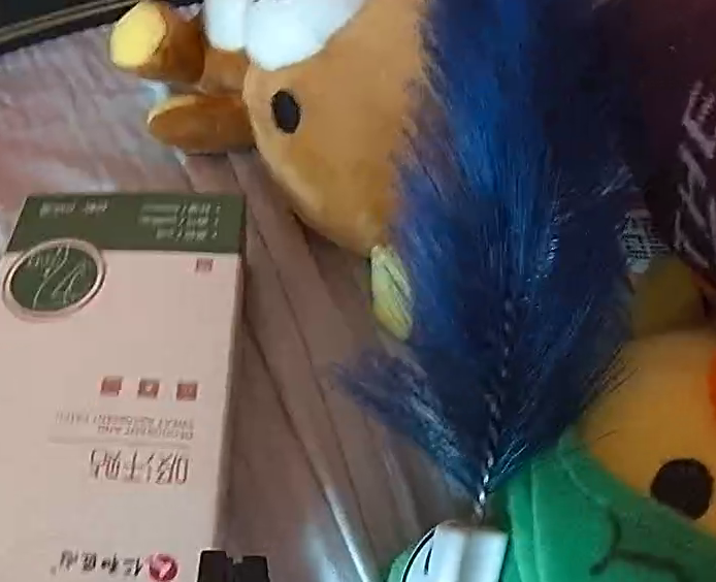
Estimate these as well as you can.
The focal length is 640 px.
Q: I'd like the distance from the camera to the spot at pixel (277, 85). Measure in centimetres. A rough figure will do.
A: 19 cm
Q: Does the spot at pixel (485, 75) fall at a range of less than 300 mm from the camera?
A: Yes
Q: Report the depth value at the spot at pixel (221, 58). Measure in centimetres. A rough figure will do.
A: 24 cm
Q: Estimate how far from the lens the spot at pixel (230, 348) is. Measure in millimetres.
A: 158 mm
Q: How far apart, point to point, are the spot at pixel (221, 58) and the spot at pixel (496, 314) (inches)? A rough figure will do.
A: 7 in
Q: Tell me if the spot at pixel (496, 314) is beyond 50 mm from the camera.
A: Yes
